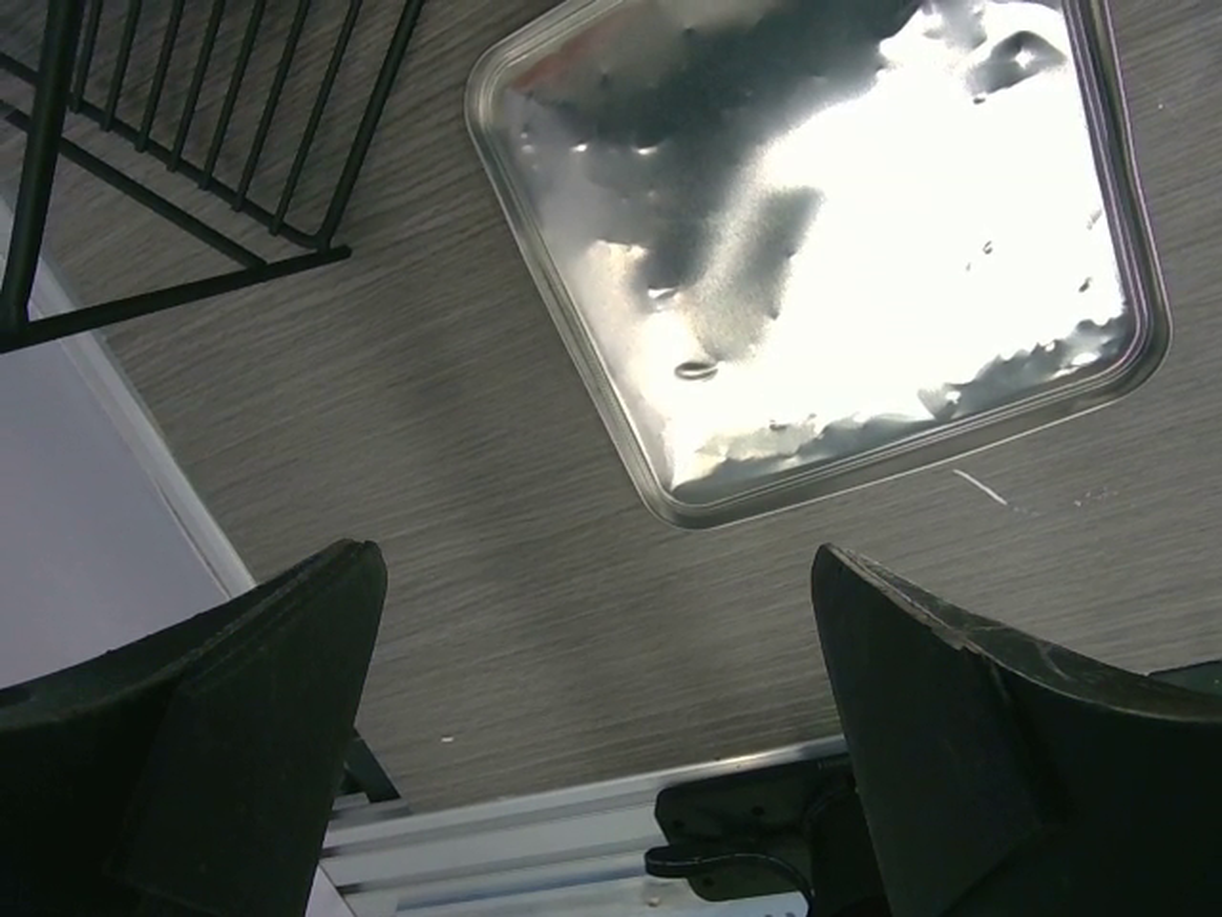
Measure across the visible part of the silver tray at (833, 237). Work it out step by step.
Physical size ≈ 19.5 cm
Edges: (538, 285), (1131, 154)
Apparent size = √((1131 − 538)² + (285 − 154)²) = 607 px
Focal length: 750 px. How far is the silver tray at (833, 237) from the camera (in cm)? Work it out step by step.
Depth = focal length × physical size ÷ apparent size = 750 × 19.5 ÷ 607 = 24.1 cm
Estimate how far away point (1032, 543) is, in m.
0.28
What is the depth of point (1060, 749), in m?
0.07
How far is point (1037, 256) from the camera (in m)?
0.24
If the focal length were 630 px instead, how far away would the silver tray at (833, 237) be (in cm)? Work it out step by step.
Depth = focal length × physical size ÷ apparent size = 630 × 19.5 ÷ 607 = 20.2 cm
